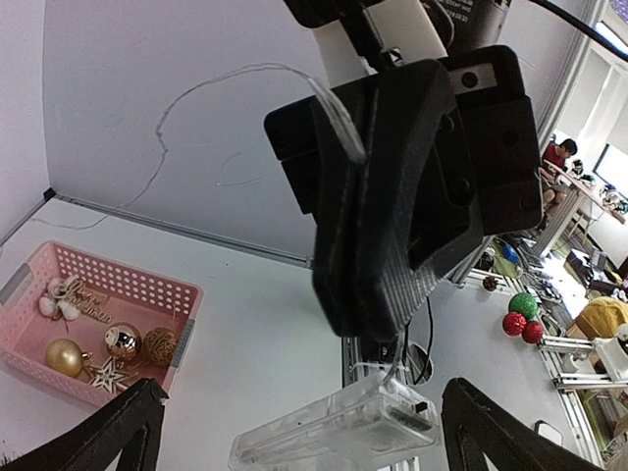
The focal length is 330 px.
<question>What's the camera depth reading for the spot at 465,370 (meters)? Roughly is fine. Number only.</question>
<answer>0.57</answer>
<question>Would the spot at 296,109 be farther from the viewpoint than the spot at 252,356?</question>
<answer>nope</answer>
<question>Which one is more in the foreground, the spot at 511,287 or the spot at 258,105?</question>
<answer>spot at 258,105</answer>
